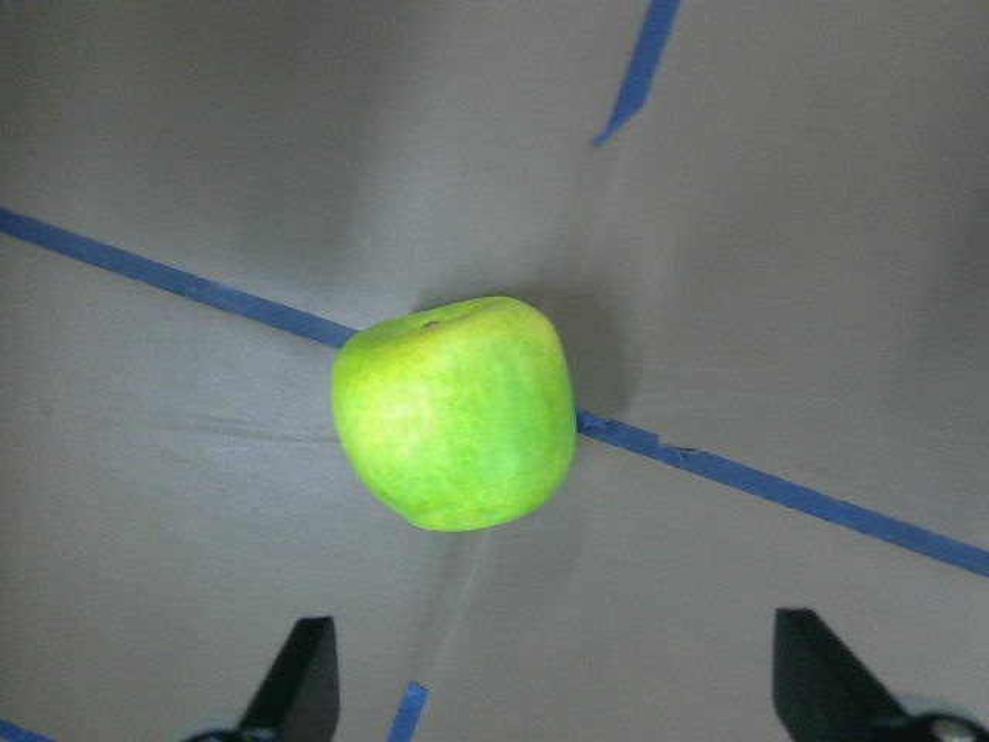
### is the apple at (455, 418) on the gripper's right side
no

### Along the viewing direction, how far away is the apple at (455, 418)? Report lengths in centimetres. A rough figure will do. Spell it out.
twenty-one centimetres

